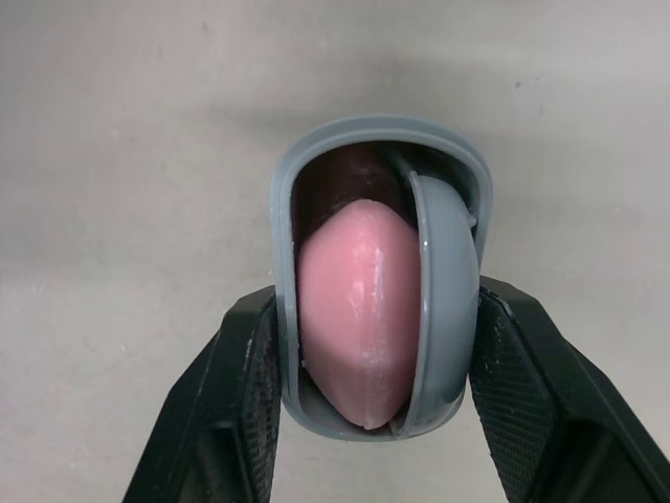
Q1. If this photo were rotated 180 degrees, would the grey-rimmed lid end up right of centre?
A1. No.

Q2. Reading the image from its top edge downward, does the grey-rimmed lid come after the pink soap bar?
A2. No.

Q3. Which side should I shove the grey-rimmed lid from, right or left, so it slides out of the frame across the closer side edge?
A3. Left.

